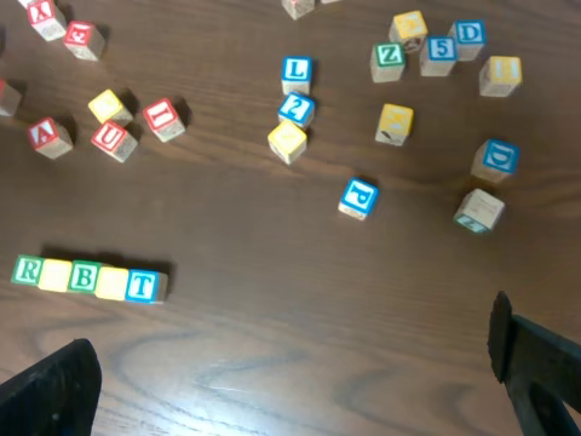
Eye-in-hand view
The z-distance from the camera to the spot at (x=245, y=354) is 39 cm.
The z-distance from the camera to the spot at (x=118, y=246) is 42 cm.
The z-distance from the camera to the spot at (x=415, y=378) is 38 cm.
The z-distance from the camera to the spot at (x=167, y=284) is 41 cm.
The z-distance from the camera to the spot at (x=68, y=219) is 43 cm.
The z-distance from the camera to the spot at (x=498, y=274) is 40 cm.
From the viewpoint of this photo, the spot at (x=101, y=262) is 42 cm away.
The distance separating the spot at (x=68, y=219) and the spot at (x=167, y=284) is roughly 14 cm.
